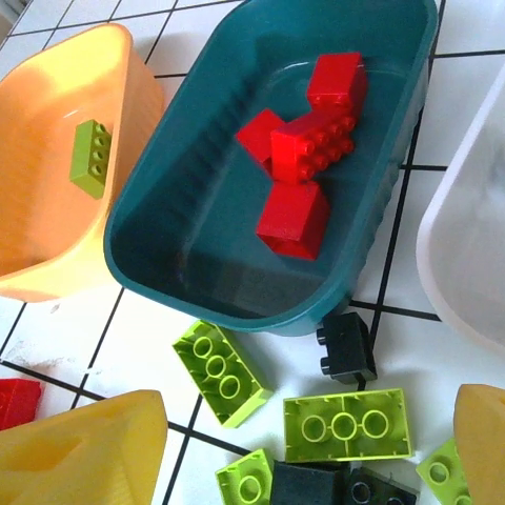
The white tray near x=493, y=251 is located 7.2 inches from the end effector's fingertips.
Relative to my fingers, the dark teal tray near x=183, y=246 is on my left.
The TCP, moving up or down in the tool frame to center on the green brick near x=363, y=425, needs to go 3.7 inches down.
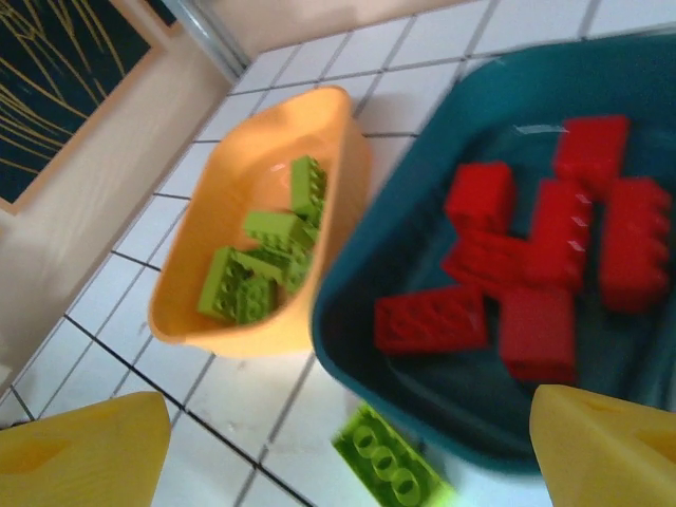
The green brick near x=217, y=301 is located 10.6 inches from the end effector's fingertips.
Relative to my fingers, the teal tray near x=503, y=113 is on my right.
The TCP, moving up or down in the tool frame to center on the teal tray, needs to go 1.3 inches up.
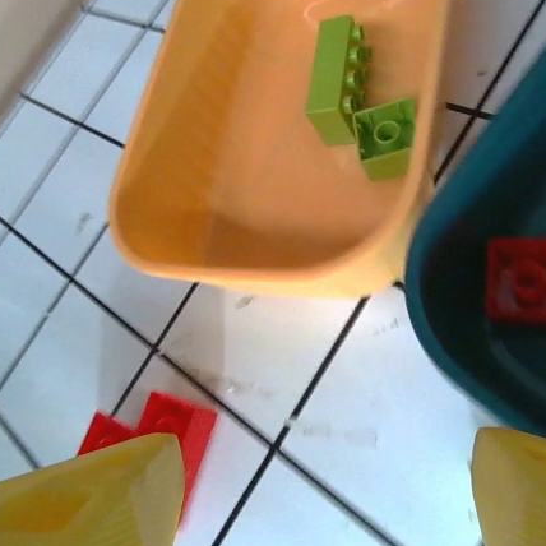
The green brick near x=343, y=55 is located 9.1 inches from the end effector's fingertips.
